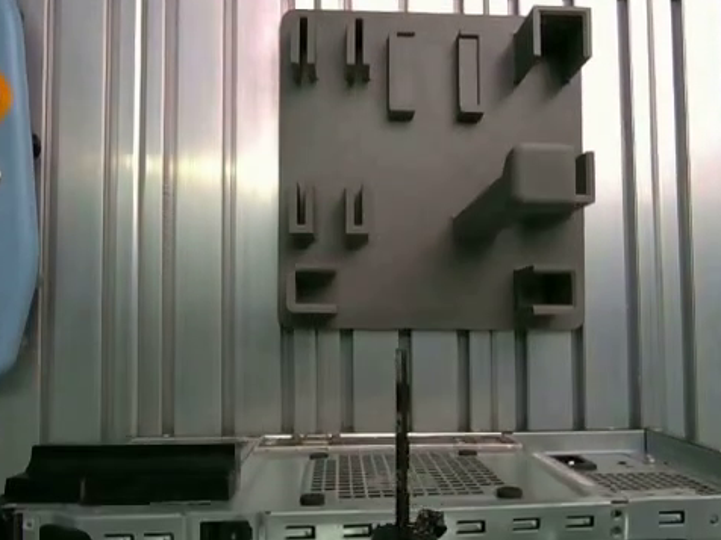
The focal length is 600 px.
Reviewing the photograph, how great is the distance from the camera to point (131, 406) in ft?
1.278

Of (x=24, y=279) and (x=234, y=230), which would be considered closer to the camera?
(x=24, y=279)

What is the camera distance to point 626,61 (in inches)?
16.91

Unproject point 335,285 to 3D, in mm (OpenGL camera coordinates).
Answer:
(-16, -10, -392)

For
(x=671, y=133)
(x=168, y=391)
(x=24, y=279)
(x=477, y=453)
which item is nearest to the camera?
(x=477, y=453)

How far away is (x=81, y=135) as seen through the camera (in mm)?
408

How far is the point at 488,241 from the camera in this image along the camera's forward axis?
406mm

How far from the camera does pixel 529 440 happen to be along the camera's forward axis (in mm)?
388

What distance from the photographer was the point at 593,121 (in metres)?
0.421

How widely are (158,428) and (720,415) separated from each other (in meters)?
0.381

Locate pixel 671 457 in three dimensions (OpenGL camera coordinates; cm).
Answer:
(19.0, -11.4, -35.5)

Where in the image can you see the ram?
(400, 422)

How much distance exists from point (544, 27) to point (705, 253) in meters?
0.190

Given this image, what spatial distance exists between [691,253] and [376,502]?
30.5 cm

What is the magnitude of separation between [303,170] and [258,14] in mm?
115

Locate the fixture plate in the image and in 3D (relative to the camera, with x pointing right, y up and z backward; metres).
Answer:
[429, 164], at (0.046, 0.071, -0.408)

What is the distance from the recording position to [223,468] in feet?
0.812

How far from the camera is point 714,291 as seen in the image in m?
0.412

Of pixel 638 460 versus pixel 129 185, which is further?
pixel 129 185
